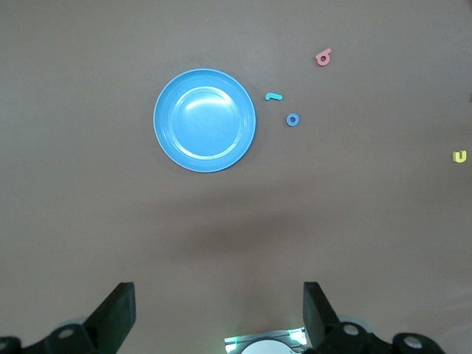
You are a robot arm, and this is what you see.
width (the blue plate at pixel column 203, row 110)	19.6 centimeters
